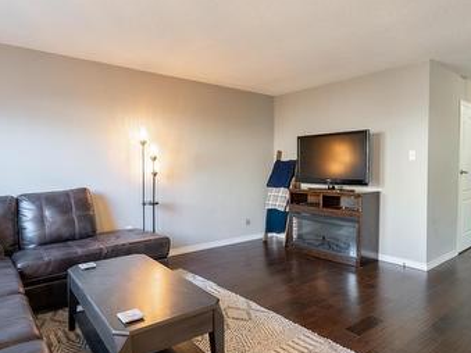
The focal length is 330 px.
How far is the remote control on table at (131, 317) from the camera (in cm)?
153.8
